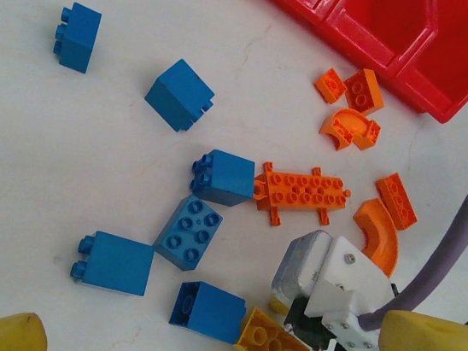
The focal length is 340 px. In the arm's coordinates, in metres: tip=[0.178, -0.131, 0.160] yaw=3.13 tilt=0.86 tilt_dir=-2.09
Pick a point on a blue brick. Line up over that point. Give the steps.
Blue brick: pixel (178, 96)
Spot straight below the gripper: (98, 313)
Gap right in the image ≈ 0.039 m
Gap up in the image ≈ 0.155 m
Image right, in the arm's axes = (cos(yaw), sin(yaw)) = (cos(3.13), sin(3.13)) = (-1.000, 0.012)
Image up, in the arm's axes = (-sin(yaw), cos(yaw)) = (-0.012, -1.000)
Move = gap right × image right + gap up × image up = 0.039 × (-1.000, 0.012) + 0.155 × (-0.012, -1.000) = (-0.041, -0.155) m
Target = tip + move = (0.178, -0.131) + (-0.041, -0.155) = (0.137, -0.286) m
Distance to move = √((-0.041)² + (-0.155)²) = 0.160 m
Lined up before the move (within 0.02 m)? 0.160 ≥ 0.02, so no
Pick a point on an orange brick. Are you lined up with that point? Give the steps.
Orange brick: pixel (364, 96)
Spot straight below the gripper: (98, 313)
Gap right in the image ≈ 0.277 m
Gap up in the image ≈ 0.234 m
Image right, in the arm's axes = (cos(yaw), sin(yaw)) = (cos(3.13), sin(3.13)) = (-1.000, 0.012)
Image up, in the arm's axes = (-sin(yaw), cos(yaw)) = (-0.012, -1.000)
Move = gap right × image right + gap up × image up = 0.277 × (-1.000, 0.012) + 0.234 × (-0.012, -1.000) = (-0.280, -0.231) m
Target = tip + move = (0.178, -0.131) + (-0.280, -0.231) = (-0.102, -0.362) m
Distance to move = √((-0.280)² + (-0.231)²) = 0.363 m
Lined up (within 0.02 m)? 0.363 ≥ 0.02, so no
